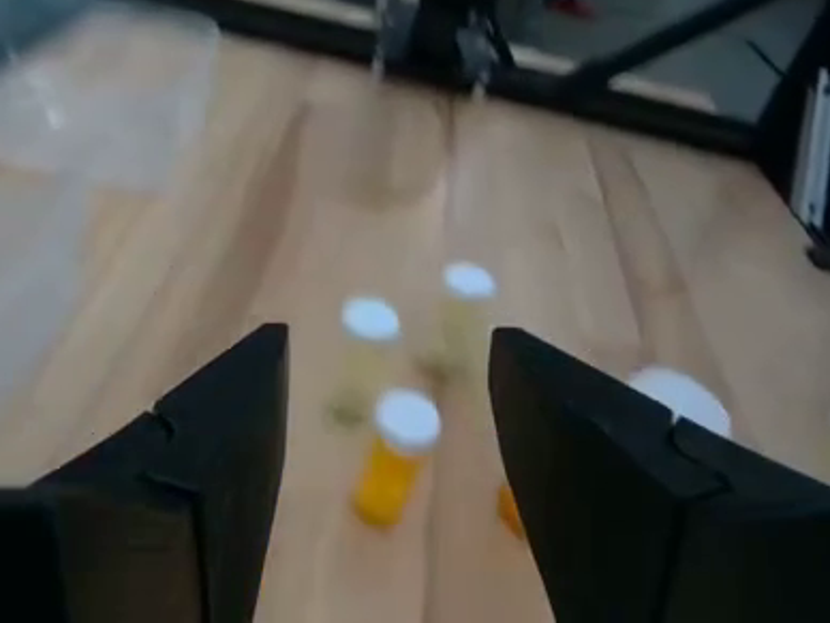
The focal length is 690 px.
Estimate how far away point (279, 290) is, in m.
0.427
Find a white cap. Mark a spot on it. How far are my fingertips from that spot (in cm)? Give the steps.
Where the fingertips would meet: pixel (402, 365), depth ~ 11.0 cm
White cap: pixel (407, 412), depth ~ 28.5 cm
Forward = object depth - fingertip depth = 28.5 - 11.0 = 17.5 cm
Right of the fingertips ~ 1.8 cm
Down from the fingertips ~ 5.0 cm
Total distance = sqrt(forward**2 + right**2 + down**2) = sqrt(17.5**2 + 1.8**2 + 5.0**2) = 18.3 cm
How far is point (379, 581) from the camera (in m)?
0.298
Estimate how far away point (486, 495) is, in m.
0.341
